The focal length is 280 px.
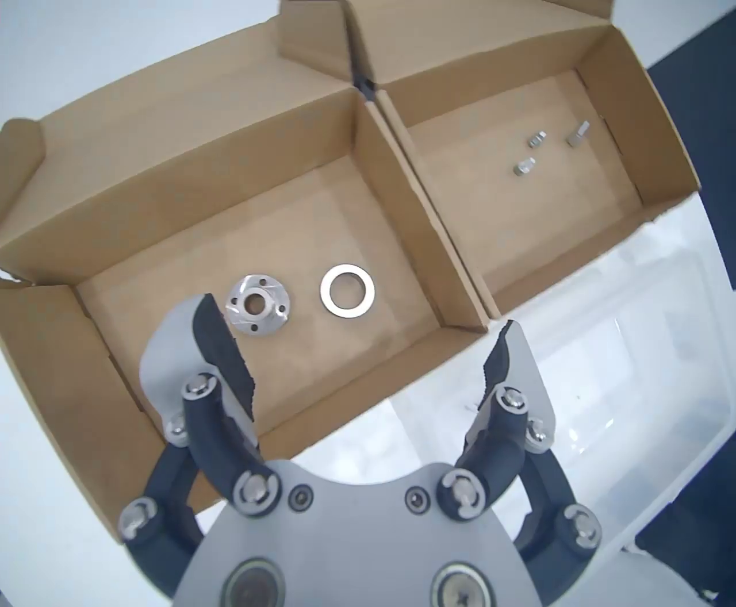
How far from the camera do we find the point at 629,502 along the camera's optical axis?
0.321 metres

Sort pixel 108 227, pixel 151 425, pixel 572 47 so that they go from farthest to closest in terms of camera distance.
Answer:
pixel 572 47, pixel 151 425, pixel 108 227

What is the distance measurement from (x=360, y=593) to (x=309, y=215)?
268 mm

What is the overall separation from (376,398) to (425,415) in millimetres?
92

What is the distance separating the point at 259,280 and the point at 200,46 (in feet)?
1.091

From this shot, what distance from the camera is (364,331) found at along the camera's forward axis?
271 mm

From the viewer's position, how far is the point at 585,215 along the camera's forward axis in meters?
0.317

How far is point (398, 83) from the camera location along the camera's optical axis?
0.738 feet

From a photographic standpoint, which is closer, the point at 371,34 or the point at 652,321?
the point at 371,34

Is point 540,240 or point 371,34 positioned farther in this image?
point 540,240

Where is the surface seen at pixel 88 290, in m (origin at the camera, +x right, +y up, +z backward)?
(-0.244, 0.015, -0.235)

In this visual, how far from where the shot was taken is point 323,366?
0.264 meters

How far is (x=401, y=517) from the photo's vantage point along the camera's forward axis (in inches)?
2.20

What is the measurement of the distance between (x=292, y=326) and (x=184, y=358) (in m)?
0.179

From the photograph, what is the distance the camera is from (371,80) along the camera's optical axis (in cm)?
21.9

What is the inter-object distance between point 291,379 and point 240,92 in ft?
0.847

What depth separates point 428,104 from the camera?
0.269m

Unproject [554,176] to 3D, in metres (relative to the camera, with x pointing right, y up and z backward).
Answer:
(0.232, 0.155, -0.313)

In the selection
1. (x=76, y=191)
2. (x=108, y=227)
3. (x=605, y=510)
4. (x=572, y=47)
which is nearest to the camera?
(x=76, y=191)

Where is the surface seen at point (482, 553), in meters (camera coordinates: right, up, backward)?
(0.025, -0.048, -0.051)

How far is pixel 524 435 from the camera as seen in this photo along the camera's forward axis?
0.073m

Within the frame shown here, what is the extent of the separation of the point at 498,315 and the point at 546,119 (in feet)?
0.907

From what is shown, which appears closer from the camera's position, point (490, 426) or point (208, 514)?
point (490, 426)
